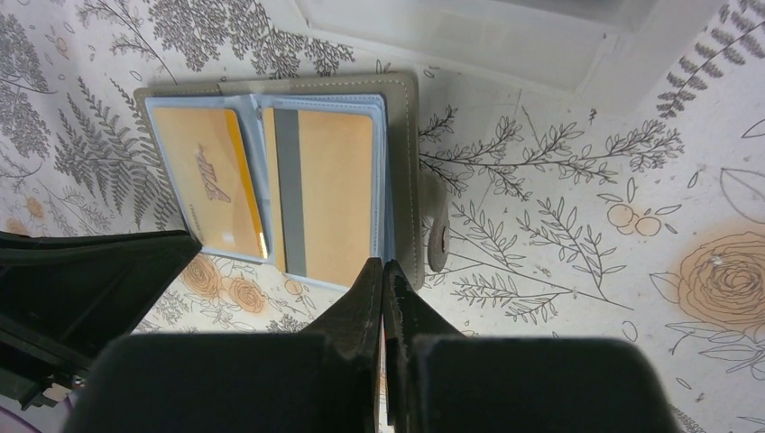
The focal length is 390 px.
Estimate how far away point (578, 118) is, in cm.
14.2
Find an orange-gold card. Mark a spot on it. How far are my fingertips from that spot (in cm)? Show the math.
Where the fingertips would meet: at (384, 269), depth ≈ 14.9 cm
Orange-gold card: at (198, 131), depth ≈ 19.9 cm
Forward = object depth - fingertip depth = 19.9 - 14.9 = 5.0 cm
Right of the fingertips ≈ -9.6 cm
Down from the fingertips ≈ -6.4 cm
Total distance = √(forward² + right² + down²) = √(5.0² + (-9.6)² + (-6.4)²) = 12.6 cm
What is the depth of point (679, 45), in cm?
8.3
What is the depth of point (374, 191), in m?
0.174
